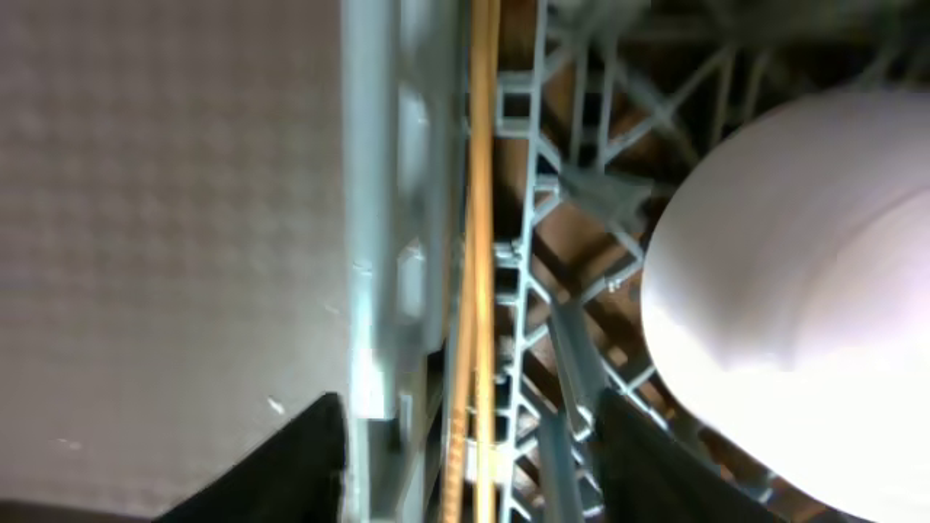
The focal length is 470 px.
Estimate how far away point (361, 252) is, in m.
0.104
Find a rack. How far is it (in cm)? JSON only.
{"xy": [385, 218], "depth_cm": 10.3}
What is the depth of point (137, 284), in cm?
22.3
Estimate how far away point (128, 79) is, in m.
0.200
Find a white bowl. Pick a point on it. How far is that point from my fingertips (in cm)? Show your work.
Where the fingertips would meet: at (459, 432), depth: about 9.5 cm
White bowl: at (785, 292), depth: about 10.4 cm
Forward = object depth - fingertip depth = 10.4 - 9.5 = 0.9 cm
Right of the fingertips: about 7.2 cm
Down from the fingertips: about -2.7 cm
Straight-line distance = sqrt(forward^2 + right^2 + down^2) = sqrt(0.9^2 + 7.2^2 + (-2.7)^2) = 7.7 cm
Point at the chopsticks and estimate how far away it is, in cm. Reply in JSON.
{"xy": [480, 218], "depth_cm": 16.8}
